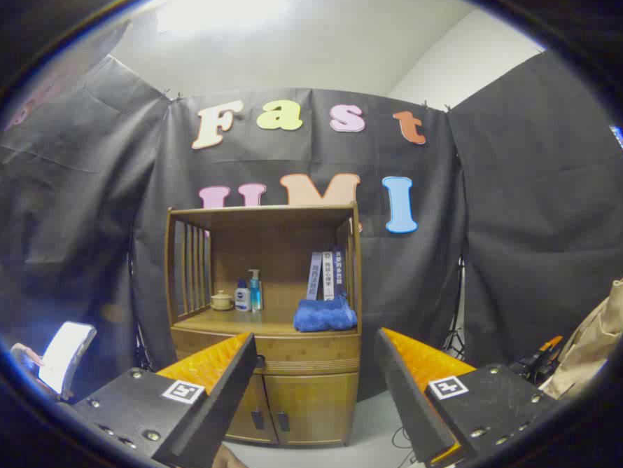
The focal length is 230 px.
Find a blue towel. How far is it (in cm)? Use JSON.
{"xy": [323, 315], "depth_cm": 59.1}
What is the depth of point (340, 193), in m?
1.001
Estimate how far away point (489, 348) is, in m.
0.855
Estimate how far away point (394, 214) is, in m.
1.023
